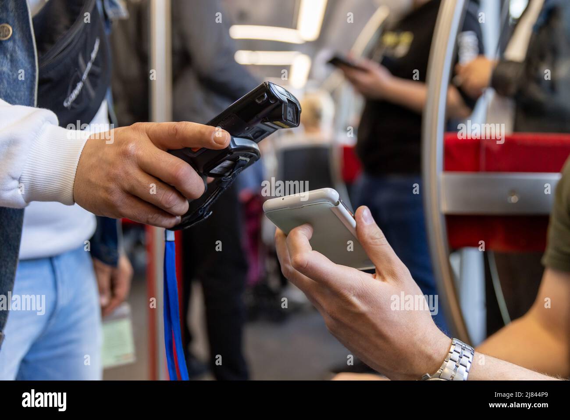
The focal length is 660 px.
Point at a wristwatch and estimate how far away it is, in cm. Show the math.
Position in the image: (454, 363)
Edge pixels: (422, 380), (472, 347)
Size in the image = √((472 - 422)² + (380 - 347)²) = 60 px
True size ≈ 5.9 cm
Distance = focal length × true size / size in the image = 660 × 5.9 / 60 = 64.9 cm
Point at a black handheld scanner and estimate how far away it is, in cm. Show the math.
Position in the image: (241, 144)
Edge pixels: (172, 229), (283, 88)
Size in the image = √((283 - 172)² + (229 - 88)²) = 179 px
True size ≈ 15.9 cm
Distance = focal length × true size / size in the image = 660 × 15.9 / 179 = 58.6 cm
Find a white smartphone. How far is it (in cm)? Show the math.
Position in the image: (322, 224)
Edge pixels: (276, 197), (372, 264)
Size in the image = √((372 - 276)² + (264 - 197)²) = 117 px
True size ≈ 11.3 cm
Distance = focal length × true size / size in the image = 660 × 11.3 / 117 = 63.7 cm
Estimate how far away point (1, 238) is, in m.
0.64
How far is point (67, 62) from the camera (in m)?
0.69
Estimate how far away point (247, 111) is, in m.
0.58
